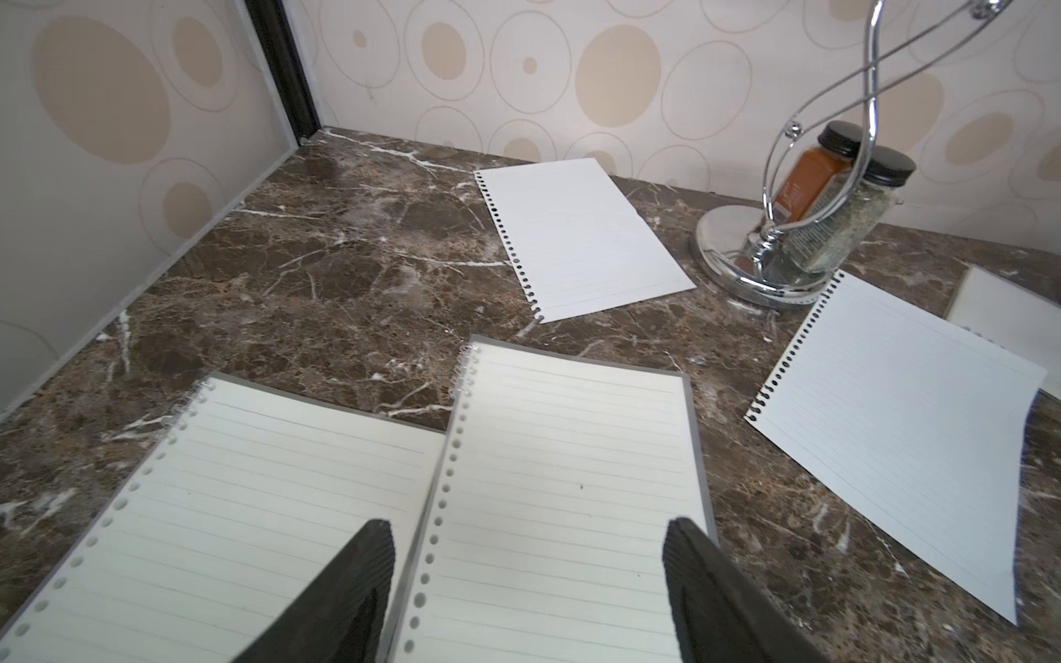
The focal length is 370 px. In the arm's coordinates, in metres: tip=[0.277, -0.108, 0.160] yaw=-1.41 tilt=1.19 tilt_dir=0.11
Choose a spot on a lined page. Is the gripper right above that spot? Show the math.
Lined page: at (267, 477)
Spot straight below the gripper: (496, 613)
Offset right in the picture ≈ -0.152 m
Offset up in the picture ≈ 0.067 m
Picture right, in the arm's axes = (cos(yaw), sin(yaw)) = (cos(-1.41), sin(-1.41)) = (0.160, -0.987)
Picture up, in the arm's axes = (-sin(yaw), cos(yaw)) = (0.987, 0.160)
Move = offset right · picture right + offset up · picture up = -0.152 · (0.160, -0.987) + 0.067 · (0.987, 0.160) = (0.042, 0.161) m
Target = tip + move = (0.277, -0.108) + (0.042, 0.161) = (0.319, 0.053) m
Distance to move = √(0.042² + 0.161²) = 0.166 m
Lined up (within 0.02 m)? 0.166 ≥ 0.02, so no
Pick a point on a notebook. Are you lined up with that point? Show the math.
Notebook: at (591, 261)
Spot straight below the gripper: (496, 613)
Offset right in the picture ≈ 0.088 m
Offset up in the picture ≈ 0.291 m
Picture right, in the arm's axes = (cos(yaw), sin(yaw)) = (cos(-1.41), sin(-1.41)) = (0.160, -0.987)
Picture up, in the arm's axes = (-sin(yaw), cos(yaw)) = (0.987, 0.160)
Move = offset right · picture right + offset up · picture up = 0.088 · (0.160, -0.987) + 0.291 · (0.987, 0.160) = (0.301, -0.040) m
Target = tip + move = (0.277, -0.108) + (0.301, -0.040) = (0.578, -0.148) m
Distance to move = √(0.301² + (-0.040)²) = 0.304 m
Lined up (within 0.02 m)? 0.304 ≥ 0.02, so no
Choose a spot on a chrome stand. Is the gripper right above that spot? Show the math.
Chrome stand: at (738, 238)
Spot straight below the gripper: (496, 613)
Offset right in the picture ≈ 0.250 m
Offset up in the picture ≈ 0.316 m
Picture right, in the arm's axes = (cos(yaw), sin(yaw)) = (cos(-1.41), sin(-1.41)) = (0.160, -0.987)
Picture up, in the arm's axes = (-sin(yaw), cos(yaw)) = (0.987, 0.160)
Move = offset right · picture right + offset up · picture up = 0.250 · (0.160, -0.987) + 0.316 · (0.987, 0.160) = (0.352, -0.196) m
Target = tip + move = (0.277, -0.108) + (0.352, -0.196) = (0.629, -0.304) m
Distance to move = √(0.352² + (-0.196)²) = 0.403 m
Lined up (within 0.02 m)? 0.403 ≥ 0.02, so no
